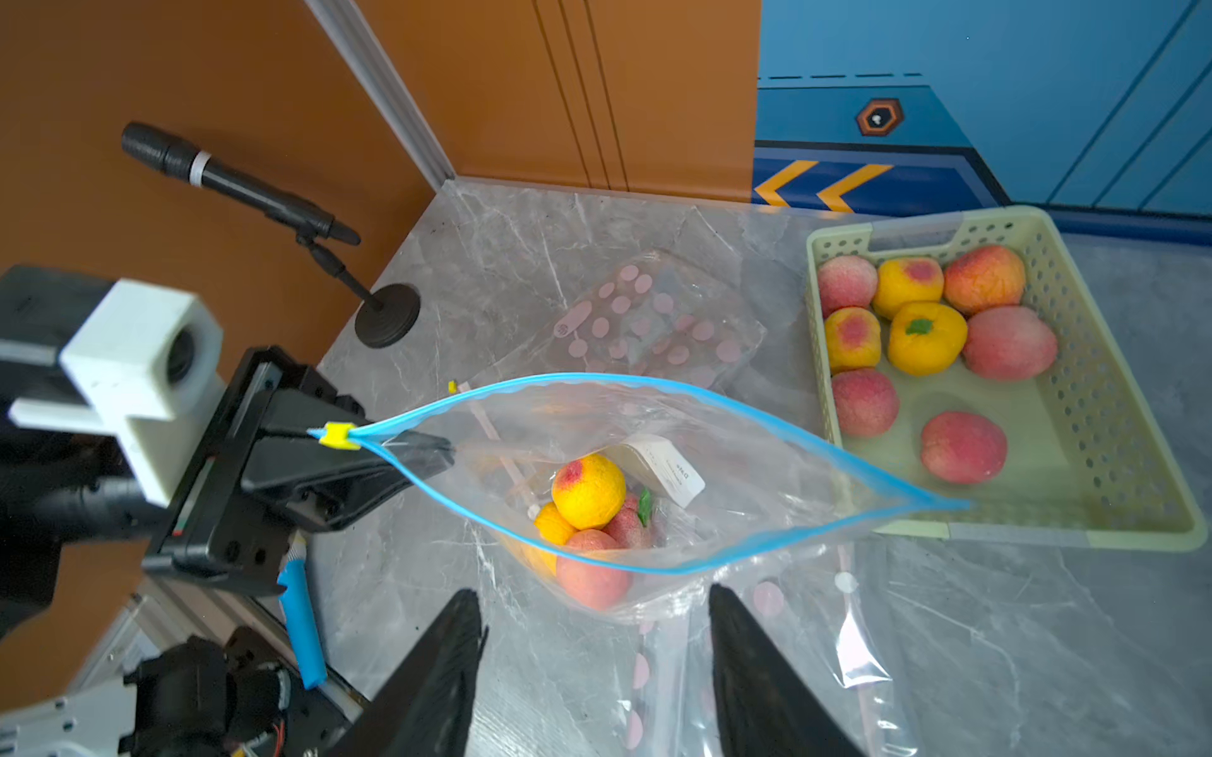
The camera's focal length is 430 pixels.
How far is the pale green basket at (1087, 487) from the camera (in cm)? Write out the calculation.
Actual span ≈ 29.9 cm
Opposite edges: (982, 210), (1022, 543)
Span in pixels = √((1022 − 982)² + (543 − 210)²) = 335 px
Depth = focal length × actual span ÷ span in pixels = 430 × 29.9 ÷ 335 = 38.4 cm
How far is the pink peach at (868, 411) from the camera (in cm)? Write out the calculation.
Actual span ≈ 6.1 cm
Opposite edges: (860, 369), (874, 436)
Span in pixels = √((874 − 860)² + (436 − 369)²) = 68 px
Depth = focal length × actual span ÷ span in pixels = 430 × 6.1 ÷ 68 = 38.6 cm
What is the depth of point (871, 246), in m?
0.47
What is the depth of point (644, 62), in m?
0.54
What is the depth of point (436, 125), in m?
0.79
